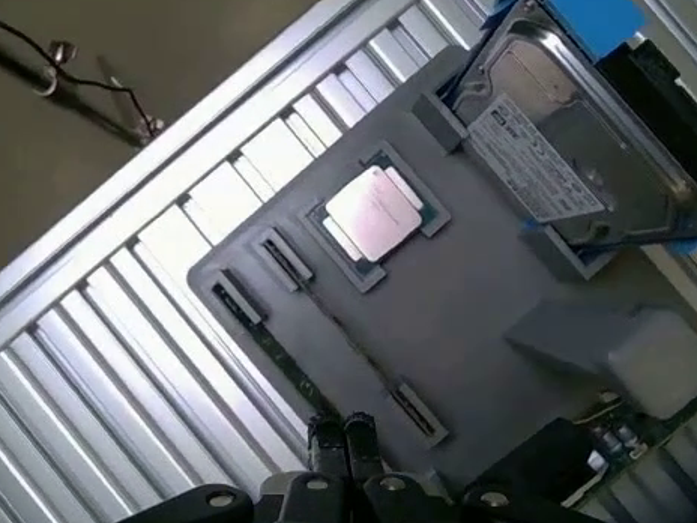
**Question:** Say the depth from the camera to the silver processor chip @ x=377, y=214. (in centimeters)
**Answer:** 31.9 centimeters

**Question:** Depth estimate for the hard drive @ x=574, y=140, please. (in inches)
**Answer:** 8.5 inches

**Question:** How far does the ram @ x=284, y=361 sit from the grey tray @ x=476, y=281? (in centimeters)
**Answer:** 11.5 centimeters

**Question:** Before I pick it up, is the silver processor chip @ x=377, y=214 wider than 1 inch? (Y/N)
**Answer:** Y

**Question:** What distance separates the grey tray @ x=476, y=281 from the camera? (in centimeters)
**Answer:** 32.8 centimeters

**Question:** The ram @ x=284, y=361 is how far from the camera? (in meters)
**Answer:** 0.323 meters

